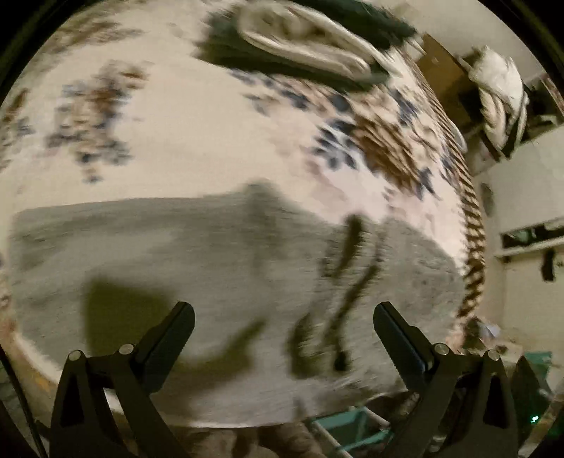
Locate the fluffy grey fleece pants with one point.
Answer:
[219,268]

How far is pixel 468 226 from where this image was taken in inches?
14.22

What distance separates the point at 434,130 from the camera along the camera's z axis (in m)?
0.365

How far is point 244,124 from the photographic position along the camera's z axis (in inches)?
9.03

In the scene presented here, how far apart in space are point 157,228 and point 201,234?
0.047 m

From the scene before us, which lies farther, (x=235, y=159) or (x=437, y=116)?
(x=437, y=116)

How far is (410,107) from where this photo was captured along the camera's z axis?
349 mm

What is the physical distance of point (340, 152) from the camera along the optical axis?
0.873ft

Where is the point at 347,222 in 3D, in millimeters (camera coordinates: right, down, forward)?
(77, -21, 252)

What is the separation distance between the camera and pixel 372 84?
0.926 ft

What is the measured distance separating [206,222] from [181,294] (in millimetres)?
74

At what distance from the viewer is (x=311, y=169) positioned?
24.8cm

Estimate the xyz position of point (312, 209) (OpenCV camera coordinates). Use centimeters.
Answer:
(3.2, -3.4, 24.0)

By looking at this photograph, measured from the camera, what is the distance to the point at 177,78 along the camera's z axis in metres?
0.209

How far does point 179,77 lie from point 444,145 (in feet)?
1.821

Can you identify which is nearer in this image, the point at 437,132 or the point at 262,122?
the point at 262,122

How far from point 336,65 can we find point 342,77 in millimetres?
29

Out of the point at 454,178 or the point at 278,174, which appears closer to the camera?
the point at 278,174
